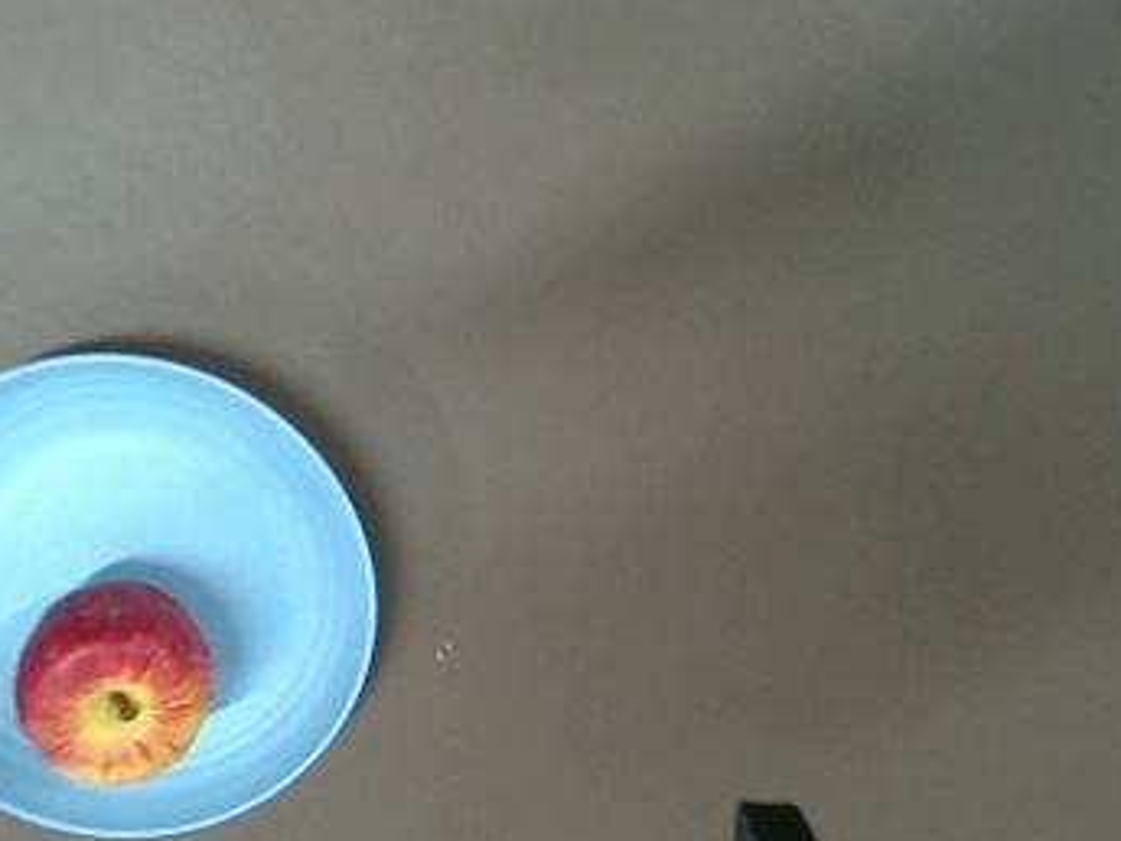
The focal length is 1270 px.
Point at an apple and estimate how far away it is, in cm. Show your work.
Location: (118, 669)
Edges: (115, 581), (115, 783)
Span in pixels = 783 - 581 = 202 px
True span ≈ 7.3 cm
Depth = focal length · true span / span in pixels = 1270 · 7.3 / 202 = 45.9 cm
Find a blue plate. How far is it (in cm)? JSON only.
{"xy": [76, 467], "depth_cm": 49.0}
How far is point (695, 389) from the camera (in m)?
0.499
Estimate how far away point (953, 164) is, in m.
0.482
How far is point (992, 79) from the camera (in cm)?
47.5
